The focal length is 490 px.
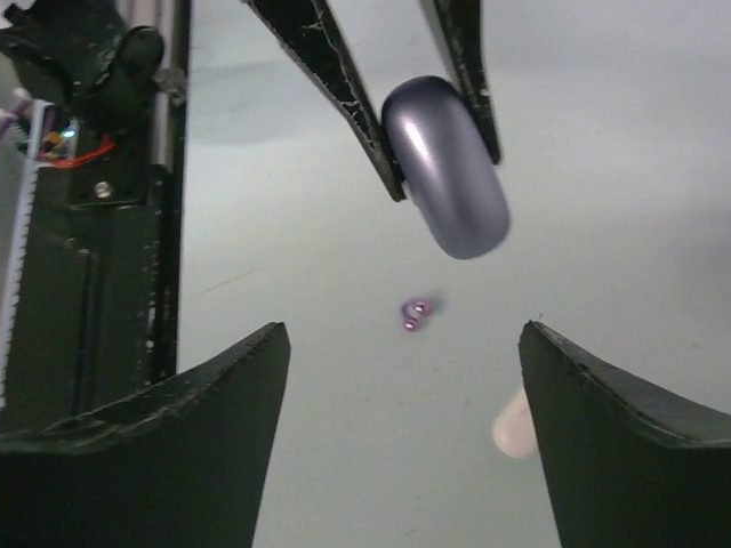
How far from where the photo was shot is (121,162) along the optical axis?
0.483 meters

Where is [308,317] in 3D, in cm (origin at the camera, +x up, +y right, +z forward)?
(-3.9, -4.9, 43.8)

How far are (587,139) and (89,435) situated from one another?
0.512 meters

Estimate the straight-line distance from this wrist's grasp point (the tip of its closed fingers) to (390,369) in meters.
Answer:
0.279

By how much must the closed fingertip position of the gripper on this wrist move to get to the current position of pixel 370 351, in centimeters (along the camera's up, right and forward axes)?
(-4.9, -0.7, 27.7)

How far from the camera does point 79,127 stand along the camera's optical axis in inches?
19.31

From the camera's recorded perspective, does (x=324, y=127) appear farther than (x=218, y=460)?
Yes

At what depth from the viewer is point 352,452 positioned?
401 mm

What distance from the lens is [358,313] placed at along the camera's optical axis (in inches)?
17.17

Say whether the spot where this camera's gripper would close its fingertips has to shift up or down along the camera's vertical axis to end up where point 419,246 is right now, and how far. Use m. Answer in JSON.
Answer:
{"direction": "up", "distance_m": 0.044}

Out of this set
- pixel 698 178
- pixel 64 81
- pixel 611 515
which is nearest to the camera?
pixel 611 515

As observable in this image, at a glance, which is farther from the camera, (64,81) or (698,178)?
(698,178)

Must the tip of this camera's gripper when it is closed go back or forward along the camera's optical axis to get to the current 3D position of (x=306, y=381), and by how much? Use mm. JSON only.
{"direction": "forward", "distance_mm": 272}

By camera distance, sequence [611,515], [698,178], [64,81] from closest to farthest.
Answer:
1. [611,515]
2. [64,81]
3. [698,178]

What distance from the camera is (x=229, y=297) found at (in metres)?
0.447

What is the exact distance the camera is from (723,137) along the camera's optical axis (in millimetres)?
473

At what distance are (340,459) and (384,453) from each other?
35 mm

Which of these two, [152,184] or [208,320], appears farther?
[152,184]

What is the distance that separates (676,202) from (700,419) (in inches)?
18.36

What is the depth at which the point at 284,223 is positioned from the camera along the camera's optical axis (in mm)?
467

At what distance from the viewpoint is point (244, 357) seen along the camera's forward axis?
11.3 centimetres

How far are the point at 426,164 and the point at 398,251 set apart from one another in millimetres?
303

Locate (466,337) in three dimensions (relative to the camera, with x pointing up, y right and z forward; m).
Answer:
(-0.055, 0.089, 0.424)

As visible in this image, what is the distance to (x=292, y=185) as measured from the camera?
18.84 inches

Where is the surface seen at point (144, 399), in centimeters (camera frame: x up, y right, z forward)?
(-2.3, -4.0, 9.2)

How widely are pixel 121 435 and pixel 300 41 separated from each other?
10.8 cm

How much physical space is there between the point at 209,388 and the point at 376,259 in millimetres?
360
